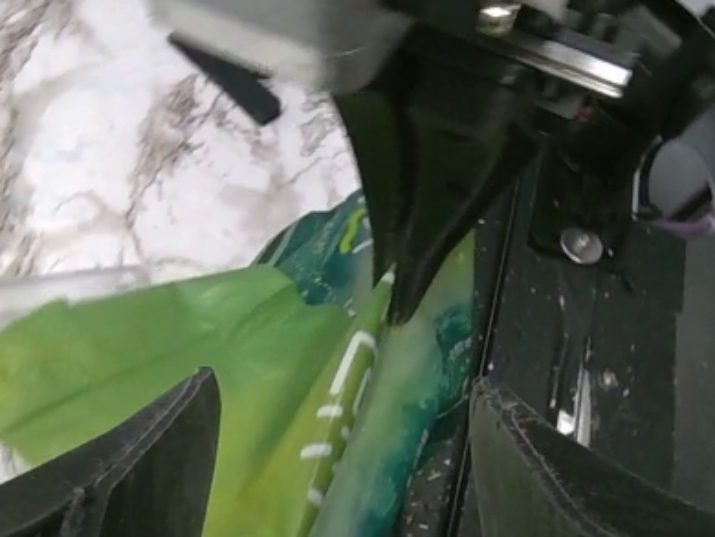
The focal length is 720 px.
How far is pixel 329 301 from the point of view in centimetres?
28.3

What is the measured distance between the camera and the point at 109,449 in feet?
0.341

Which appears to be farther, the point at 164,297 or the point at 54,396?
the point at 164,297

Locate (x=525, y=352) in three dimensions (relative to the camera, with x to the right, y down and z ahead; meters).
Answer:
(0.104, 0.053, 0.442)

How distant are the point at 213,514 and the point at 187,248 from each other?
253 mm

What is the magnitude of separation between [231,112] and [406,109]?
1.138ft

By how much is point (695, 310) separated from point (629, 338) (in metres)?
0.061

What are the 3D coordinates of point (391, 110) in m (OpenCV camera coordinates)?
(0.008, -0.037, 0.171)

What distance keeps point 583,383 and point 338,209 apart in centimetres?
21.2

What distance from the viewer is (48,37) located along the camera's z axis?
0.501 metres

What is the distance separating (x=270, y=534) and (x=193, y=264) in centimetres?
26.0

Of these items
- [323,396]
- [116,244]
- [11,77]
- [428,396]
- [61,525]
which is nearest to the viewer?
[61,525]

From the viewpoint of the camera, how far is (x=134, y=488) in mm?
97

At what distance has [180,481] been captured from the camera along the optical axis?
0.391 feet

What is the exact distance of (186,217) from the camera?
1.464ft

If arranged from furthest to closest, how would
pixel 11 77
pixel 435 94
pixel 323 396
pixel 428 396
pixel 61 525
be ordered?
pixel 11 77 > pixel 428 396 > pixel 323 396 > pixel 435 94 > pixel 61 525

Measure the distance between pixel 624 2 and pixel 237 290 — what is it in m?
0.297

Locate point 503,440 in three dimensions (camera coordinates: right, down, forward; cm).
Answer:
(2.3, 2.8, 11.4)

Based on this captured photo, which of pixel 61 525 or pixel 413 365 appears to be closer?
pixel 61 525

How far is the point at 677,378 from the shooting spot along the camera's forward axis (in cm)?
45.1

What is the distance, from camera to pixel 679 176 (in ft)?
1.809

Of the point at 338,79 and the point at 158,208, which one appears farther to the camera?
the point at 158,208

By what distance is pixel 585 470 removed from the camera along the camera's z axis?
0.307 ft
